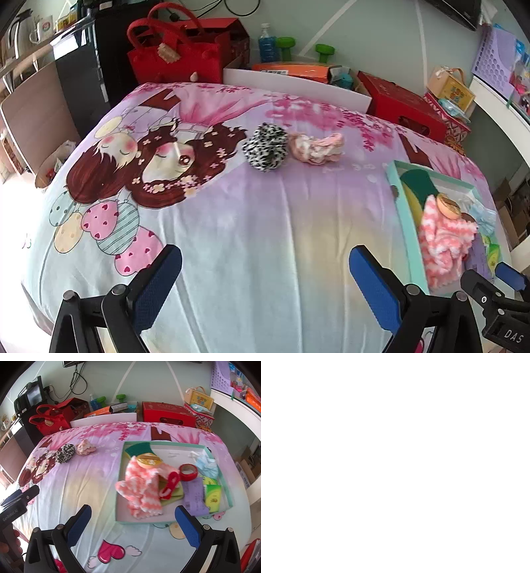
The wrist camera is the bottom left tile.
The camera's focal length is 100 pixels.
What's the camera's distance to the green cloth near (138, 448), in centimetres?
26.7 centimetres
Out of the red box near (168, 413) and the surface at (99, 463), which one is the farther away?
the red box near (168, 413)
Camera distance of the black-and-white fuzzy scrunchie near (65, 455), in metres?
0.274 metres
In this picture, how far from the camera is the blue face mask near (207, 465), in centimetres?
20.1 centimetres
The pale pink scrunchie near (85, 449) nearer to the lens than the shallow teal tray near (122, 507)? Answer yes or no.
no
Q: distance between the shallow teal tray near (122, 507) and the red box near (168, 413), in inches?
21.5 inches
